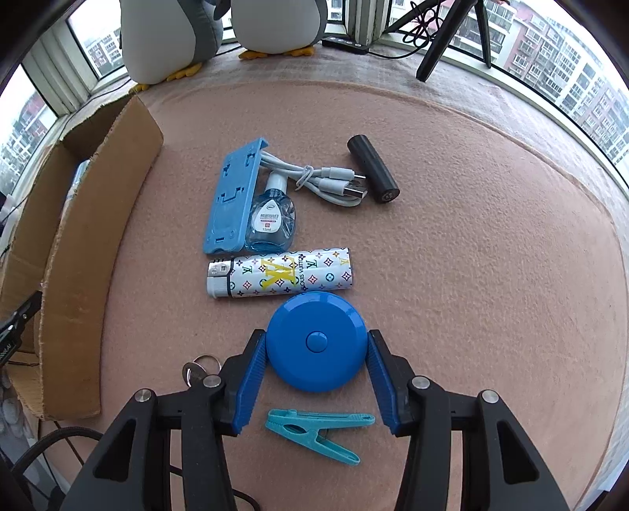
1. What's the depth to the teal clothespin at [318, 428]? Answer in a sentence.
I'd estimate 104 mm.
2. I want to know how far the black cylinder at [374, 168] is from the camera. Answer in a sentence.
It's about 142 mm away.
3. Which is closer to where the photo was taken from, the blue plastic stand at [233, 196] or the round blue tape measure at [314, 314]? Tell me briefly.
The round blue tape measure, it seems.
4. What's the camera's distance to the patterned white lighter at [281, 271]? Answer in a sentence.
It's about 127 mm away.
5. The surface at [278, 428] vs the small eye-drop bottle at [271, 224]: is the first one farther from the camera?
no
